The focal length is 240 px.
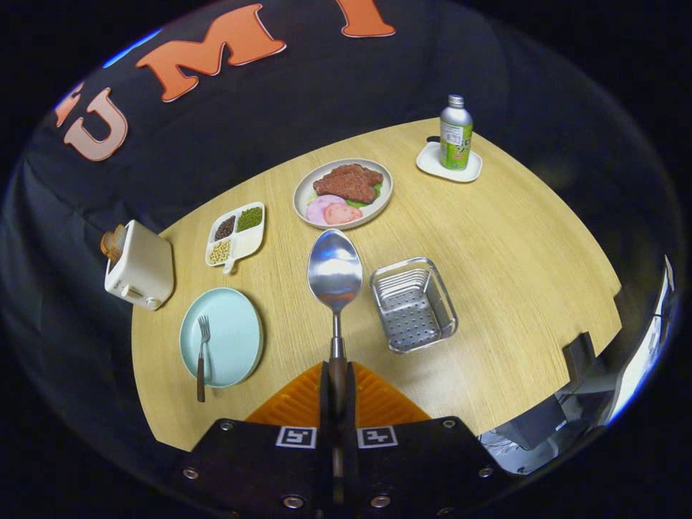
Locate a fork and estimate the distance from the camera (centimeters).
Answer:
[202, 356], 34.1 centimeters

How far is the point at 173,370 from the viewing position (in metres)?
0.361

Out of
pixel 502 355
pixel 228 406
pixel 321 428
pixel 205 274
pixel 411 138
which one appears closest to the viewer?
pixel 321 428

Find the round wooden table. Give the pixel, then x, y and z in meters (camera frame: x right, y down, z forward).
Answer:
(520,253), at (0.287, -0.015, 0.313)

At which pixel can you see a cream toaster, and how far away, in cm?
(138, 265), 37.9 cm

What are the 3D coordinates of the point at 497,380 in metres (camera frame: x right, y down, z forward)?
(0.208, 0.185, 0.230)

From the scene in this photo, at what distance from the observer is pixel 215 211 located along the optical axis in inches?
24.11

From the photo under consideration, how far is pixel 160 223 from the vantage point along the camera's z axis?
0.803 metres

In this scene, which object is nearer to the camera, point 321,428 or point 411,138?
point 321,428

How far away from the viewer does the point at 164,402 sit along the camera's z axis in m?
0.319

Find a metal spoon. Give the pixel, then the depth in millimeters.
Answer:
(336,273), 167 millimeters

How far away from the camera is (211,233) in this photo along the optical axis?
0.521m

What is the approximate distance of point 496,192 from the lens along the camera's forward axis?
15.12 inches

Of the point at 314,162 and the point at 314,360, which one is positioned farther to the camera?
the point at 314,162

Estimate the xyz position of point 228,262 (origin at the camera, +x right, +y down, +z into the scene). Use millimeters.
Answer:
(-240, 6, 441)

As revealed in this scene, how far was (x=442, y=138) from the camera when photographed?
385 mm

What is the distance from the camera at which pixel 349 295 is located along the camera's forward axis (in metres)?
0.164

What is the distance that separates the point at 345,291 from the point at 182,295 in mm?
504

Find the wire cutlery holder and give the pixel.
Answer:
(413, 303)

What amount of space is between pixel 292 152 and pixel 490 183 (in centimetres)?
59.7

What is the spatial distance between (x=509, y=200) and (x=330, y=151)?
47.8 cm

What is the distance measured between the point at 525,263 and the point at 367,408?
0.363 m

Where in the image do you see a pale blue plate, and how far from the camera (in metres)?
(231, 328), 0.371 metres
